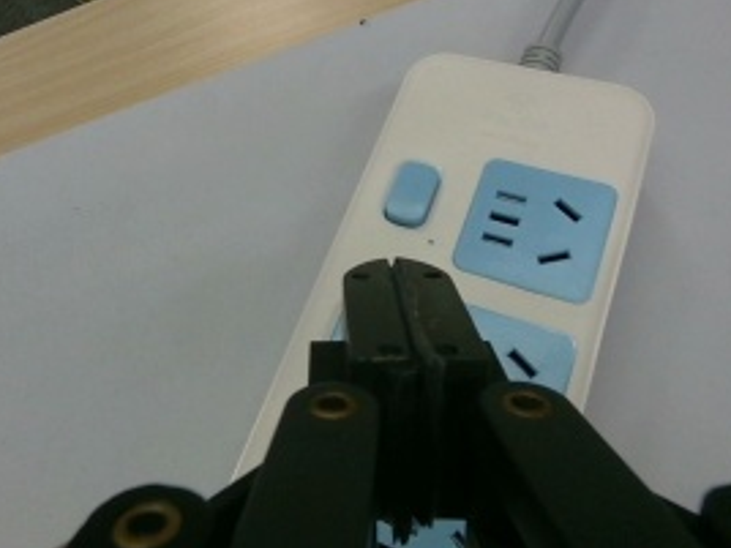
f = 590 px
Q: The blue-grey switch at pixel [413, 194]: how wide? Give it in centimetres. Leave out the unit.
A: 1.2
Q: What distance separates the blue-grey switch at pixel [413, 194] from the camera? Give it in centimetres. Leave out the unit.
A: 15.7
